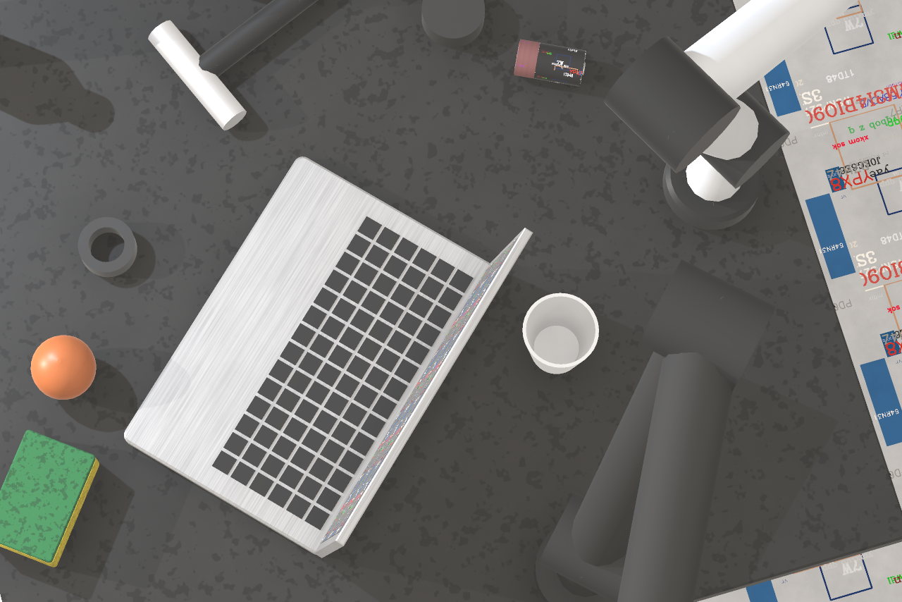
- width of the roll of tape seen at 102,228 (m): 0.05
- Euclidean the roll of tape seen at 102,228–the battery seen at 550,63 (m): 0.43
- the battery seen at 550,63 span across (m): 0.03
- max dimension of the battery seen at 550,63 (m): 0.06
